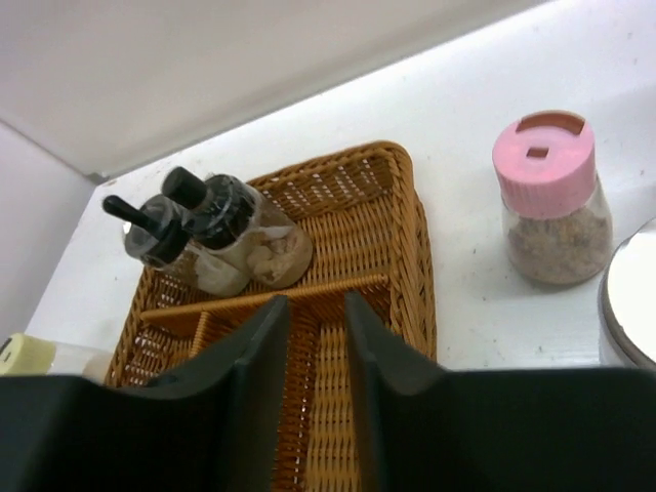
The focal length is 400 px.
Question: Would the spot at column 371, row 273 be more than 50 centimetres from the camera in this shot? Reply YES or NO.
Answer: NO

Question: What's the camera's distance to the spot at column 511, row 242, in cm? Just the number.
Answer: 26.2

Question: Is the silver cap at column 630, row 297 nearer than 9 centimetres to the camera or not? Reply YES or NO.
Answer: NO

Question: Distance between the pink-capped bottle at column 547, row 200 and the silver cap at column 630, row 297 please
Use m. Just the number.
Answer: 0.091

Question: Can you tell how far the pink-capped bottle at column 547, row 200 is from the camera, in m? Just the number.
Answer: 0.200

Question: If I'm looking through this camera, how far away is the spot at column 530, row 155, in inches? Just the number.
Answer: 7.9

